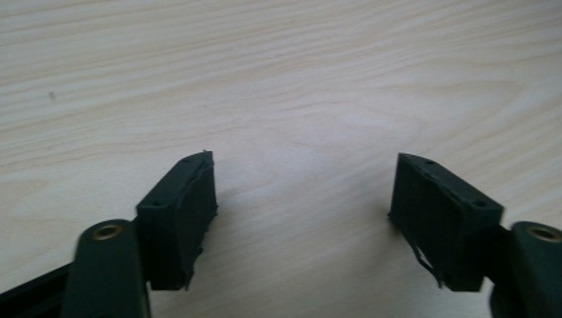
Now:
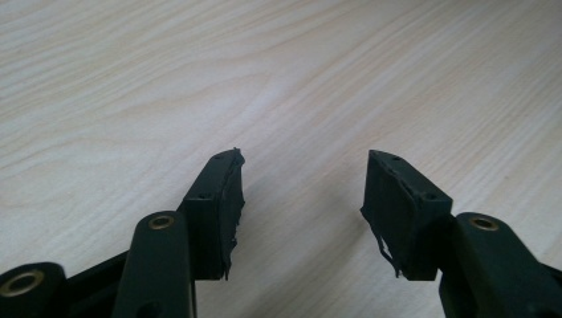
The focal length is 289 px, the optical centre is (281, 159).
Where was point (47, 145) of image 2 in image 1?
[317, 99]
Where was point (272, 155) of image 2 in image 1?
[528, 161]
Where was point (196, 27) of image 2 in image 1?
[441, 29]
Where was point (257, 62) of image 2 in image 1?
[504, 72]
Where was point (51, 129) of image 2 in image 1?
[320, 87]
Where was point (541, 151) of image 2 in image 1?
out of view
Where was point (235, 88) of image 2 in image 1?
[483, 90]
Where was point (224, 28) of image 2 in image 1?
[468, 35]
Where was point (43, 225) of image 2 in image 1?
[318, 165]
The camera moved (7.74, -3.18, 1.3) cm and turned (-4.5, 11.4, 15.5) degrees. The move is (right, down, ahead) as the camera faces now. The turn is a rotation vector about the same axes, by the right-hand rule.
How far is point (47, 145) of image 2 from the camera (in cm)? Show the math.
In image 1: (317, 99)
Lens distortion: small
Corrected for the turn = (317, 99) rotated by (4.5, -11.4, -15.5) degrees = (239, 75)
Parallax in x = 239 - 47 = 192 px
Pixels from centre = 239 - 281 = -42 px
Depth = (focal length · move right - pixels from centre · move ahead) / parallax = (289 · 7.74 - (-42) · 1.3) / 192 = (2236.86 - (-54.6)) / 192 = 2291.46 / 192 = 11.9 cm
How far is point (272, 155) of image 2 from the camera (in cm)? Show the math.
In image 1: (528, 161)
Lens distortion: small
Corrected for the turn = (528, 161) rotated by (4.5, -11.4, -15.5) degrees = (434, 89)
Parallax in x = 434 - 272 = 162 px
Pixels from centre = 434 - 281 = 153 px
Depth = (focal length · move right - pixels from centre · move ahead) / parallax = (289 · 7.74 - 153 · 1.3) / 162 = (2236.86 - 198.9) / 162 = 2037.96 / 162 = 12.6 cm
